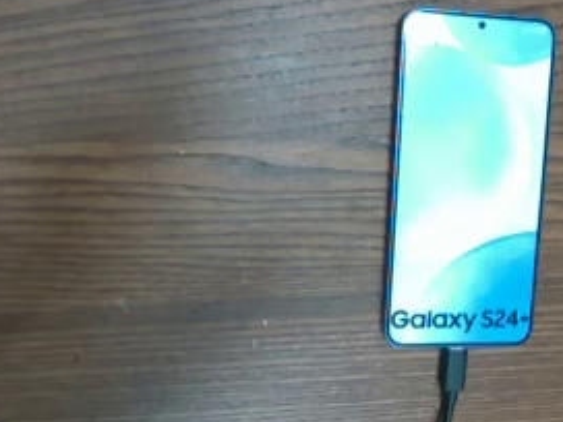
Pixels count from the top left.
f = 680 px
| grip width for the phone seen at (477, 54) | 3 in. |
